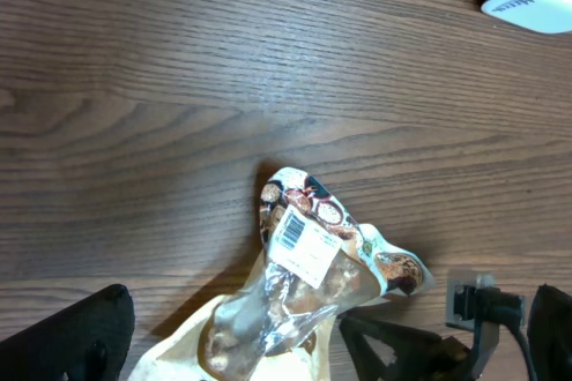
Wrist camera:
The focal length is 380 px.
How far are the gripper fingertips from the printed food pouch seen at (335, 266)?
175 mm.
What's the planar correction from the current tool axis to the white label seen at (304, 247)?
Left: 14 mm, then down: 87 mm.
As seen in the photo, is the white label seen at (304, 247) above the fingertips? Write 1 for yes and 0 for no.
1.
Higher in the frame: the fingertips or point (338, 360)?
The fingertips.
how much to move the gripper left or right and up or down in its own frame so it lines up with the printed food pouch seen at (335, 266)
Right: 7 mm, then down: 104 mm.
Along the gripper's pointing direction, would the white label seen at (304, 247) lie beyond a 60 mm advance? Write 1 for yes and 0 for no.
1
